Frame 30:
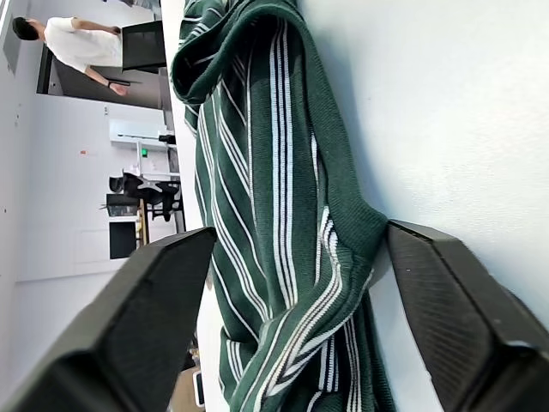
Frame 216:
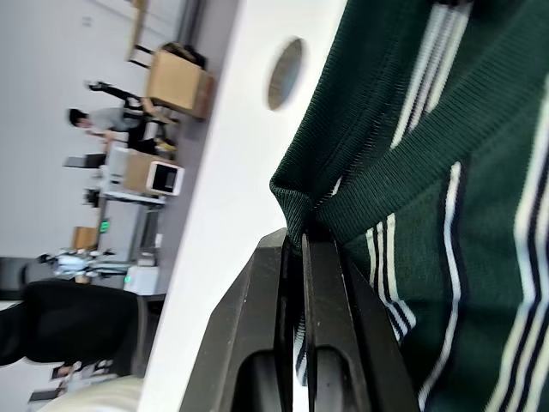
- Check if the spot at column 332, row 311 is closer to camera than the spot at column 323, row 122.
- yes
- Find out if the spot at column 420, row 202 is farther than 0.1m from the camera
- no
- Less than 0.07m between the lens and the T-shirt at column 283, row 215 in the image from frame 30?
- no
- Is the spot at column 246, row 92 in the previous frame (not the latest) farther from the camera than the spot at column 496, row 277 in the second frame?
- yes
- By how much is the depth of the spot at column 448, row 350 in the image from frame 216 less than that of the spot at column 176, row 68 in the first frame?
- 0.096m
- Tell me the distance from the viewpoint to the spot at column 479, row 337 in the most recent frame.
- 0.069m
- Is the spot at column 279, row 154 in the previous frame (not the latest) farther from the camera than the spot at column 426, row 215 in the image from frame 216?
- yes
